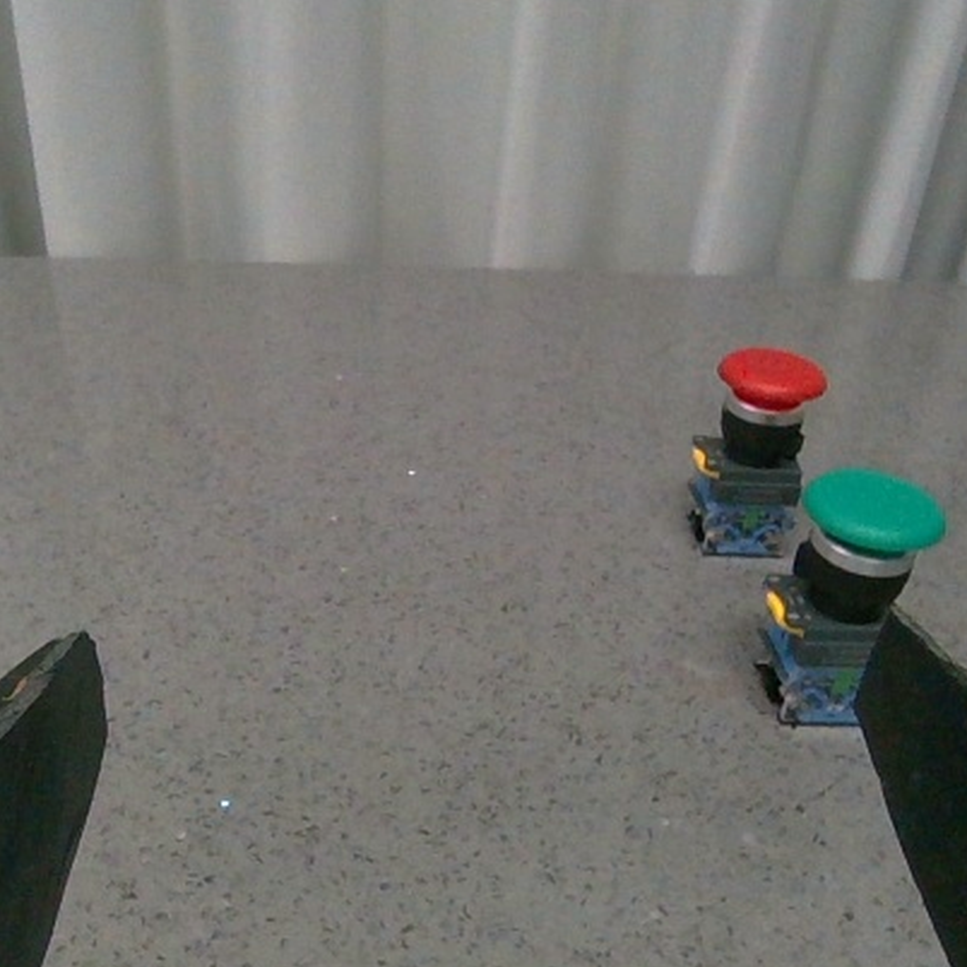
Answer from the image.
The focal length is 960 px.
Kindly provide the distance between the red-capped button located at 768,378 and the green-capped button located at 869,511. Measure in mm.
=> 91 millimeters
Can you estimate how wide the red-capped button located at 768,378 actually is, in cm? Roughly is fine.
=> 4 centimeters
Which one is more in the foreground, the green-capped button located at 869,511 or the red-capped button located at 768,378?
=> The green-capped button
